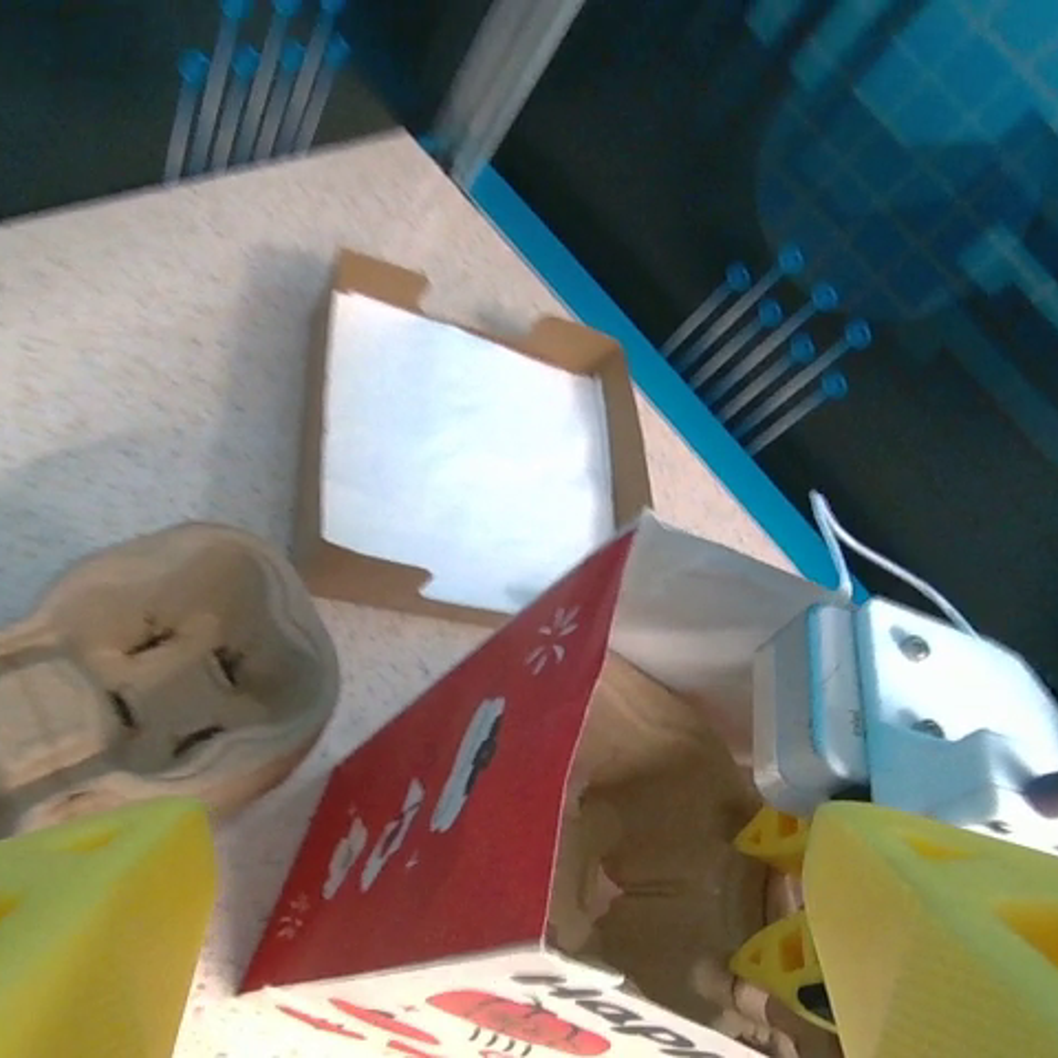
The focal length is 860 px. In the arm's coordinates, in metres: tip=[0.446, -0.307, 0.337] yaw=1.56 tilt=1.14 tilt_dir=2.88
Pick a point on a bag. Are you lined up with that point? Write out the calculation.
Bag: pixel (430, 838)
Going straight down, the gripper lands at: (111, 1027)
Offset right in the picture ≈ 0.050 m
Offset up in the picture ≈ 0.038 m
Picture right, in the arm's axes = (cos(yaw), sin(yaw)) = (cos(1.56), sin(1.56)) = (0.011, 1.000)
Picture up, in the arm's axes = (-sin(yaw), cos(yaw)) = (-1.000, 0.011)
Move = offset right × picture right + offset up × picture up = 0.050 × (0.011, 1.000) + 0.038 × (-1.000, 0.011) = (-0.037, 0.050) m
Goal = tip + move = (0.446, -0.307) + (-0.037, 0.050) = (0.409, -0.257) m
Length of the move = √((-0.037)² + 0.050²) = 0.062 m
Lined up (within 0.02 m)? 0.062 ≥ 0.02, so no
